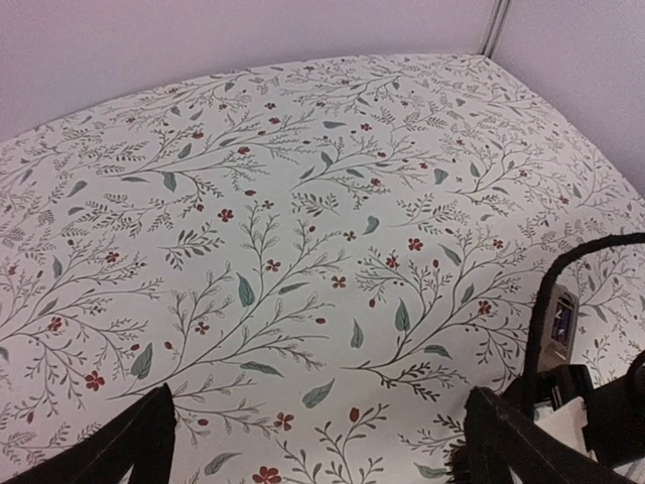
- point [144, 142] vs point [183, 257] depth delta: 10 cm
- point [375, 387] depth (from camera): 26 cm
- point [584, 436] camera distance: 14 cm
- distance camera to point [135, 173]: 38 cm
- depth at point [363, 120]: 47 cm
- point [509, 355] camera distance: 28 cm
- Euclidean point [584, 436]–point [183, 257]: 35 cm
